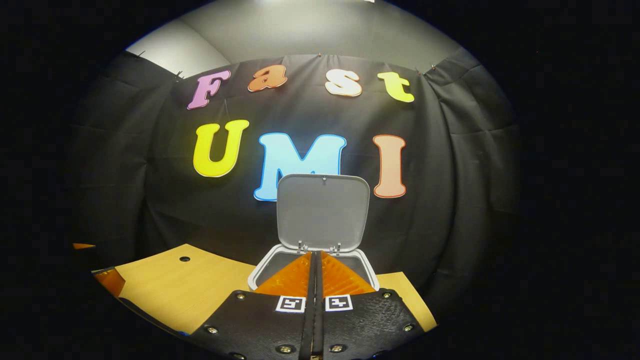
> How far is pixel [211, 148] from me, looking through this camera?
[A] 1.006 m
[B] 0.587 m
B
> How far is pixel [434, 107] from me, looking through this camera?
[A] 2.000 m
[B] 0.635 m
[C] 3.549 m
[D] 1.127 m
B
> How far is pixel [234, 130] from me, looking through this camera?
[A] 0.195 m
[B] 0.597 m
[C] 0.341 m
B
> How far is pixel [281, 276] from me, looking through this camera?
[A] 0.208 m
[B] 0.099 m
B
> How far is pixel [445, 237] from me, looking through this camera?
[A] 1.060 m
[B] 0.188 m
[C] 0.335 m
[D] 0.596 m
D
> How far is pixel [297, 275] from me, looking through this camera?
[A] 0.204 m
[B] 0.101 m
B
